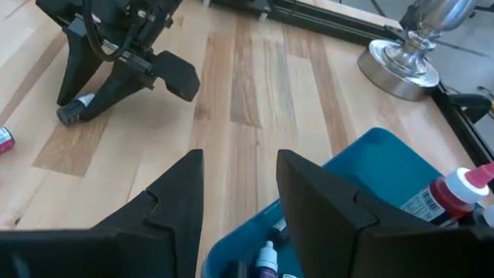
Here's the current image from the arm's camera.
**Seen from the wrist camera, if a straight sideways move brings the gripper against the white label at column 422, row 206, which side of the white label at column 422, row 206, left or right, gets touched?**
left

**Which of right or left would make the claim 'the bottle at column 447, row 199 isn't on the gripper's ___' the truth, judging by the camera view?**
left

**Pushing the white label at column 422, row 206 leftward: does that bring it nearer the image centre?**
yes

